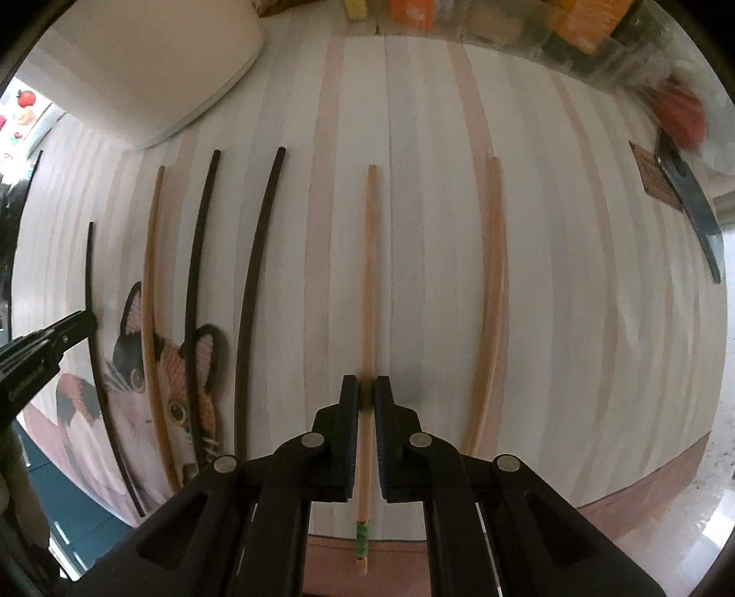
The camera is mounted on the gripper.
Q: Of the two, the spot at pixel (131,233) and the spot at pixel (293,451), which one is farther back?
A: the spot at pixel (131,233)
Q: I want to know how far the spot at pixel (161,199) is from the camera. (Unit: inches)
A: about 6.0 inches
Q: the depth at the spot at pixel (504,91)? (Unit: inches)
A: about 5.5 inches
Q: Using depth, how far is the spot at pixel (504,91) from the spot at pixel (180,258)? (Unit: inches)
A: about 9.9 inches
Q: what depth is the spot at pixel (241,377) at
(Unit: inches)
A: about 5.6 inches
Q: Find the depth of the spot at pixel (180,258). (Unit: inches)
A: about 5.9 inches
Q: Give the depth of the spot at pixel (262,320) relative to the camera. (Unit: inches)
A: about 5.7 inches
